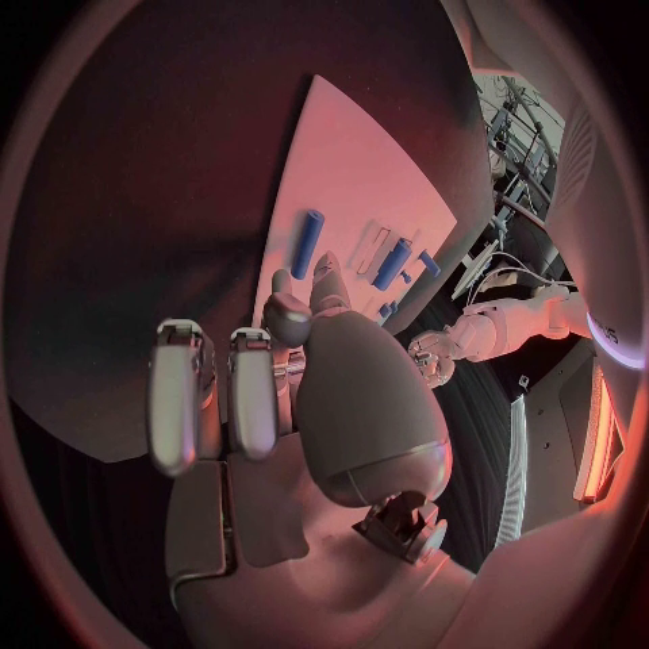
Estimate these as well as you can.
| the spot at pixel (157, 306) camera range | 11cm |
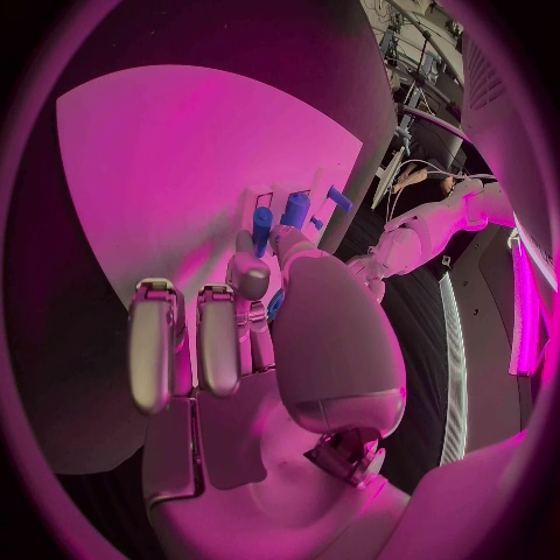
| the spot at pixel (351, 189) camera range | 36cm |
